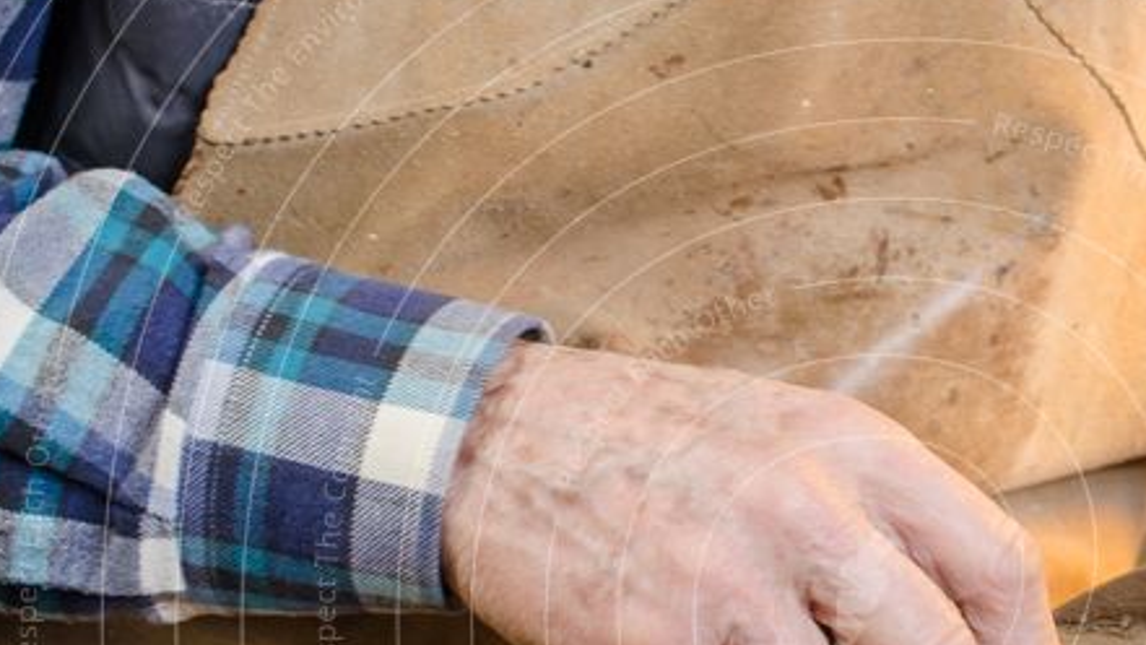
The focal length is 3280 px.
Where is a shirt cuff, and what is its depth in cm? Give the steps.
Position in the image: (323, 438)
Opposite edges: (240, 609), (398, 287)
Size in the image = √((398 − 240)² + (609 − 287)²) = 359 px
Actual size ≈ 10.2 cm
Distance from the camera = focal length × actual size / size in the image = 3280 × 10.2 / 359 = 93.2 cm
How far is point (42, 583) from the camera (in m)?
0.949
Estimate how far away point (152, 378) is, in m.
0.934
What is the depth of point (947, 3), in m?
1.058
